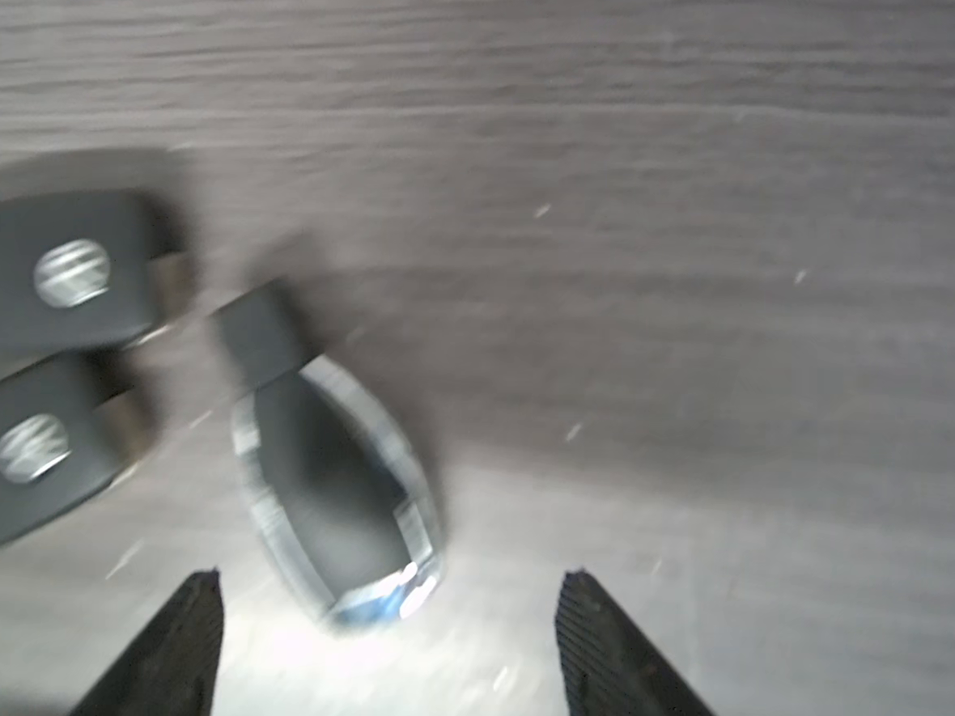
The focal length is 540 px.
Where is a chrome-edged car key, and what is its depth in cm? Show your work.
Position in the image: (333, 479)
Edge pixels: (225, 305), (408, 614)
Size in the image = sqrt((408 - 225)**2 + (614 - 305)**2) = 359 px
Actual size ~ 7.3 cm
Distance from the camera = focal length * actual size / size in the image = 540 * 7.3 / 359 = 11.0 cm
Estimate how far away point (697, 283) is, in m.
0.114
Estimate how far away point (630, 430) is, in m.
0.118
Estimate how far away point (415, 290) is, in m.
0.123
